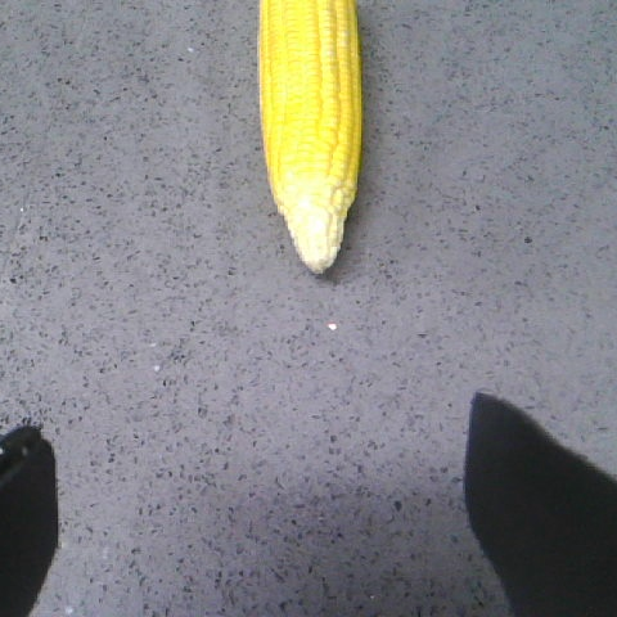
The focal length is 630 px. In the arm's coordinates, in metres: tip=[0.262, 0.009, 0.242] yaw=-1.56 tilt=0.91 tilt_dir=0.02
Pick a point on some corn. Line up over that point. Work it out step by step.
Corn: pixel (310, 39)
Where the gripper would land: (275, 573)
Gap right in the image: about 0.024 m
Gap up in the image: about 0.219 m
Image right, in the arm's axes = (cos(yaw), sin(yaw)) = (cos(-1.56), sin(-1.56)) = (0.011, -1.000)
Image up, in the arm's axes = (-sin(yaw), cos(yaw)) = (1.000, 0.011)
Move = gap right * image right + gap up * image up = 0.024 * (0.011, -1.000) + 0.219 * (1.000, 0.011) = (0.219, -0.022) m
Target = tip + move = (0.262, 0.009) + (0.219, -0.022) = (0.481, -0.013) m
Distance to move = sqrt(0.219^2 + (-0.022)^2) = 0.220 m
Lined up already (within 0.02 m)? 0.220 >= 0.02, so no
